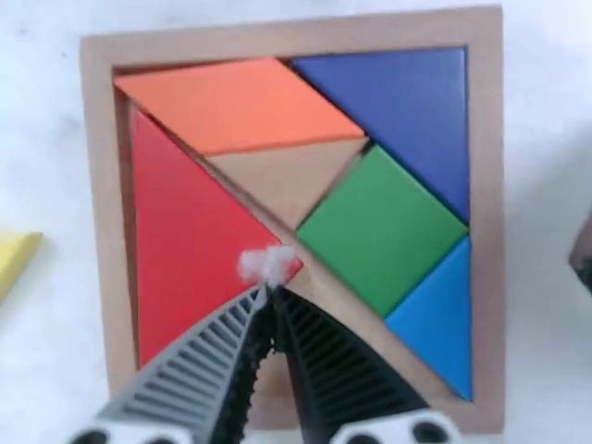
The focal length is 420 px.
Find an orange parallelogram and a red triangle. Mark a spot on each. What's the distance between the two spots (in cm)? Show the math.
Orange parallelogram: pixel (241, 103), depth ~ 12.1 cm
Red triangle: pixel (186, 251), depth ~ 12.8 cm
Offset across the image ~ 4.7 cm
Depth offset = 12.8 - 12.1 = 0.7 cm
Straight-line distance = sqrt(offset across the image**2 + depth offset**2) = sqrt(4.7**2 + 0.7**2) = 4.8 cm
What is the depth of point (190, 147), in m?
0.127
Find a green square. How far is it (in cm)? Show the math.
Position in the image: (379, 232)
Edges: (334, 187), (426, 274)
Size in pixels = sqrt((426 - 334)**2 + (274 - 187)**2) = 127 px
Actual size ~ 3.6 cm
Depth = focal length * actual size / size in pixels = 420 * 3.6 / 127 = 11.9 cm
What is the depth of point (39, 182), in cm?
13.9
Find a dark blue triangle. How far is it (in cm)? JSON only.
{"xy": [407, 103], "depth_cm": 11.5}
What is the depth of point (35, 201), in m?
0.140
